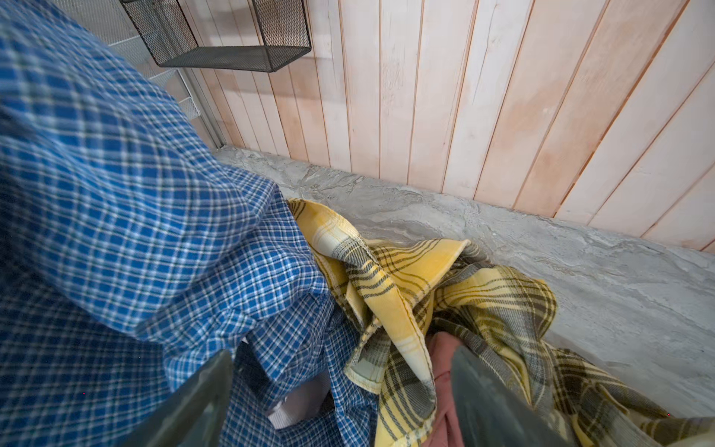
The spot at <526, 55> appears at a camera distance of 34.9 centimeters.
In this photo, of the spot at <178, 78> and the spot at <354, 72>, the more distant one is the spot at <178, 78>.
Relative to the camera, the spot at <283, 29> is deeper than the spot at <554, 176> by 7.6 centimeters.
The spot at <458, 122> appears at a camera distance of 44.6 centimeters.
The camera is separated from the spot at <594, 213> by 42.7 centimeters.
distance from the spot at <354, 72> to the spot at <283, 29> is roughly 16.6 centimeters
